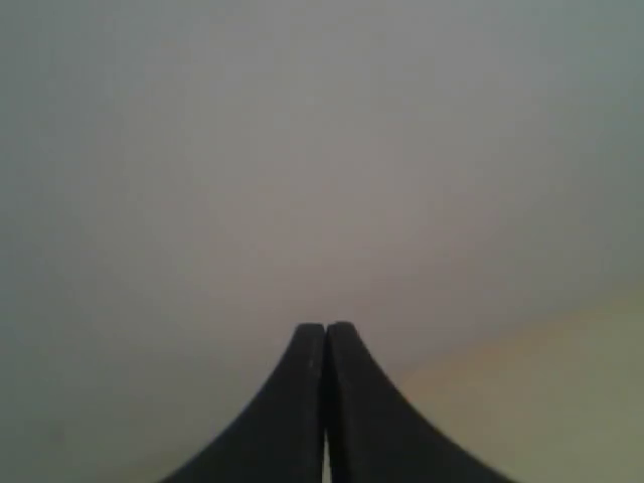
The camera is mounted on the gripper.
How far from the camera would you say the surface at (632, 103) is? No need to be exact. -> 0.53 m
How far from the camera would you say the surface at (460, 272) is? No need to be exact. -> 0.58 m
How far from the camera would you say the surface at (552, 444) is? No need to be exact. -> 0.50 m
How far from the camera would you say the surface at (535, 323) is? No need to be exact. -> 0.62 m
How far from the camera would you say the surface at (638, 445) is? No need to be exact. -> 0.46 m
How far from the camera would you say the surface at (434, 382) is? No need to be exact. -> 0.64 m
